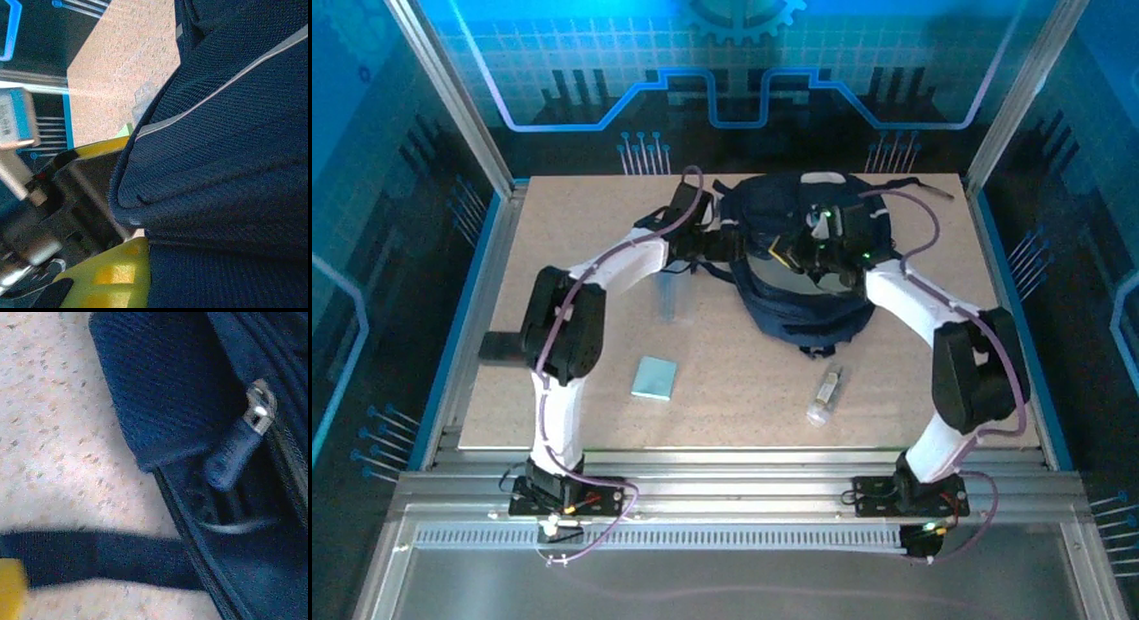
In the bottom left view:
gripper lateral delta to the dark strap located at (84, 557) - Left 5 centimetres.
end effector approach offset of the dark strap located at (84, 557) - 6 centimetres.
